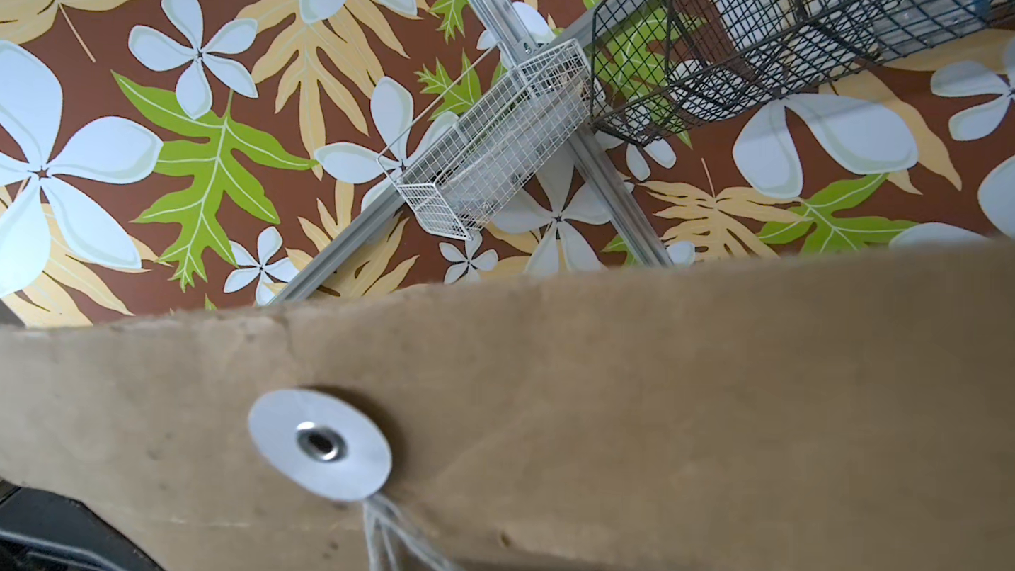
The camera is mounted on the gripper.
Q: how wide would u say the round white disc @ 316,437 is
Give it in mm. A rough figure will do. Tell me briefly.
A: Somewhere near 26 millimetres.
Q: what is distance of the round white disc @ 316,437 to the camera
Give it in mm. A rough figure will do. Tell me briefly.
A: 84 millimetres, roughly.
